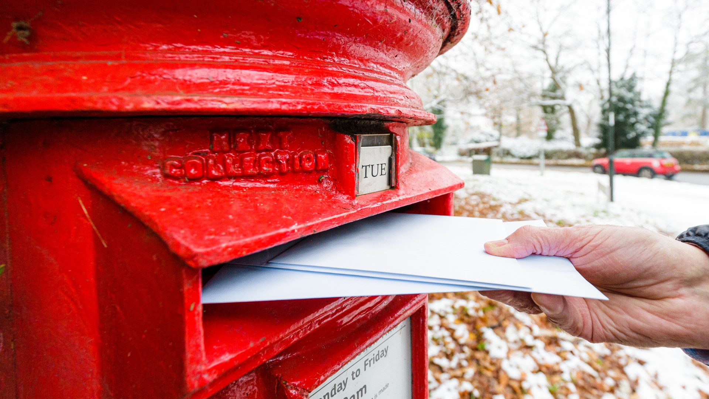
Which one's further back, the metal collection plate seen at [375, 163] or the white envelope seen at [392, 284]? the metal collection plate
